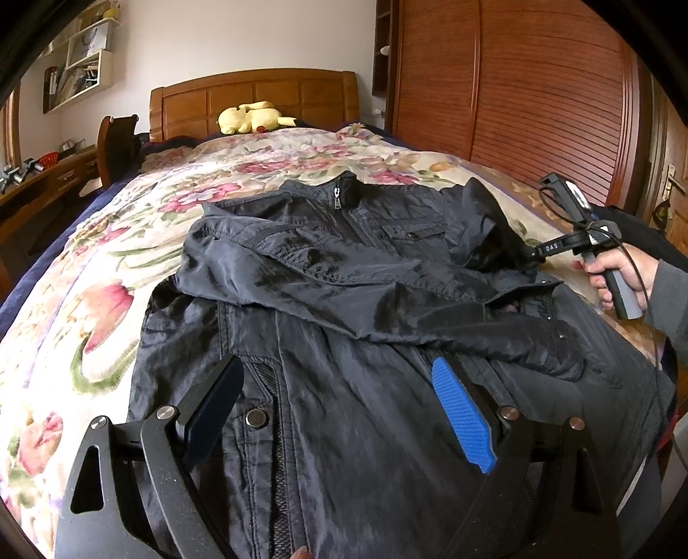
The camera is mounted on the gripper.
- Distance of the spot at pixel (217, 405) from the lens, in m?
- Approximately 0.081 meters
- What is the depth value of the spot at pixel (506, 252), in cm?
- Approximately 28.6 centimeters
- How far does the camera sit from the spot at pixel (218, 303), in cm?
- Approximately 23.6 centimeters
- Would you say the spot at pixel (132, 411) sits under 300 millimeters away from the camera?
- Yes
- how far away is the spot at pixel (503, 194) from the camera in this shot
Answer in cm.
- Approximately 54.0 centimeters
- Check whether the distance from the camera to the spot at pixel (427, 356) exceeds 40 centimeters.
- No
